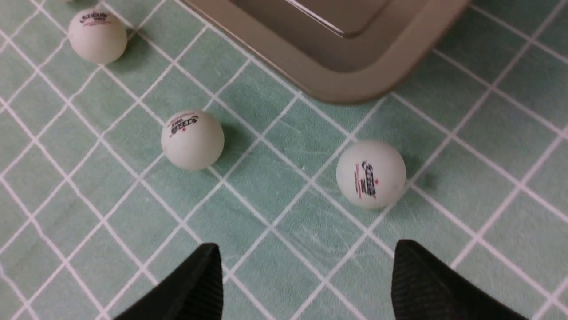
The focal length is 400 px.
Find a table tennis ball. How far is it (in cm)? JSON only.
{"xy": [371, 169], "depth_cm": 21.8}
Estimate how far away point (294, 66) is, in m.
0.187
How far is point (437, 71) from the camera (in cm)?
26.5
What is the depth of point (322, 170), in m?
0.265
